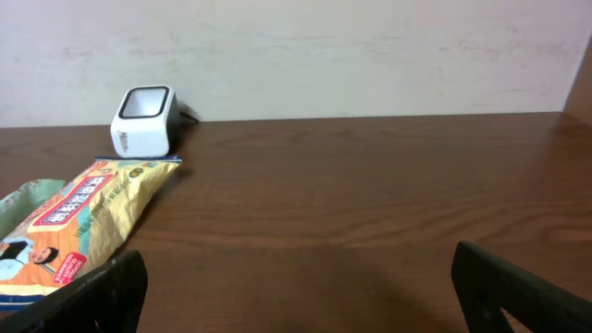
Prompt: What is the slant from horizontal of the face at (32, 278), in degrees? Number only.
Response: 40

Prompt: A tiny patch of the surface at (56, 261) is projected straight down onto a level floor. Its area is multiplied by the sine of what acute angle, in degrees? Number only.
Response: 71

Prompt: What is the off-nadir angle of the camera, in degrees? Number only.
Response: 58

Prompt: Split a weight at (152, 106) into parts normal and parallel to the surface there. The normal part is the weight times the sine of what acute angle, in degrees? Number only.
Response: 70

